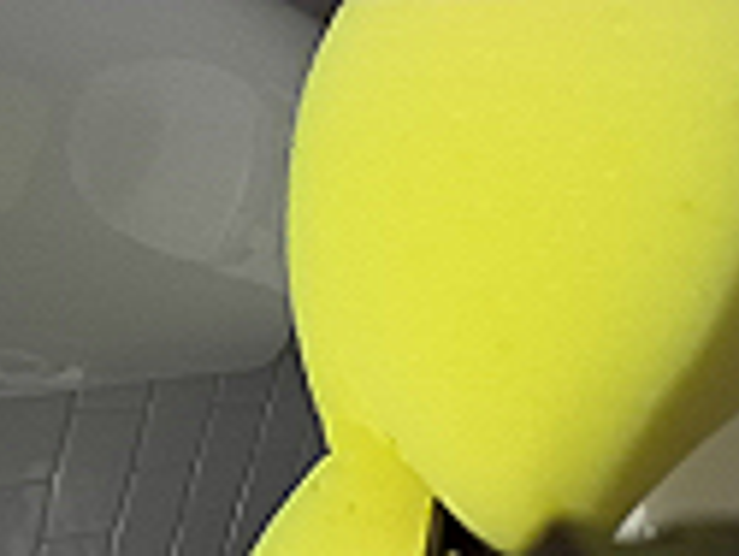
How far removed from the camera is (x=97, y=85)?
1.126ft

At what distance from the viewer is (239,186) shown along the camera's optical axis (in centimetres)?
42.3

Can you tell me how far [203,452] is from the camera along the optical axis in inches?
25.69

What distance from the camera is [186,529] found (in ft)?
2.177

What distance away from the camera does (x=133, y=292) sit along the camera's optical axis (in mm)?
396

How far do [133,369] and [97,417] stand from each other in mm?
173

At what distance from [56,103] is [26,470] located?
0.392 m

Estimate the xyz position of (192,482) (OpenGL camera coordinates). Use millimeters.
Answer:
(-220, -254, -653)

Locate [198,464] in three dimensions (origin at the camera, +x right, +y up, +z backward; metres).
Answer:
(-0.212, -0.232, -0.652)

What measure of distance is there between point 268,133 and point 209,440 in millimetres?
410

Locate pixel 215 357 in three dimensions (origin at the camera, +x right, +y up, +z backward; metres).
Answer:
(-0.139, -0.073, -0.478)

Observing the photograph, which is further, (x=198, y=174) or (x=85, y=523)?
(x=85, y=523)

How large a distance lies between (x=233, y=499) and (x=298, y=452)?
4.06 inches

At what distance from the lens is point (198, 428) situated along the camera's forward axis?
0.640 meters

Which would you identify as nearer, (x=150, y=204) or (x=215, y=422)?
(x=150, y=204)

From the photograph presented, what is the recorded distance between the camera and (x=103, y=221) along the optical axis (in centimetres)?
36.5

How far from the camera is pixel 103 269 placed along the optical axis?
1.232 ft

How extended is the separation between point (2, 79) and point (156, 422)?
16.10 inches

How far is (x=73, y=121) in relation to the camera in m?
0.338

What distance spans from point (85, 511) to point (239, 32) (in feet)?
1.714

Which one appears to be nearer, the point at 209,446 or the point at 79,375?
the point at 79,375
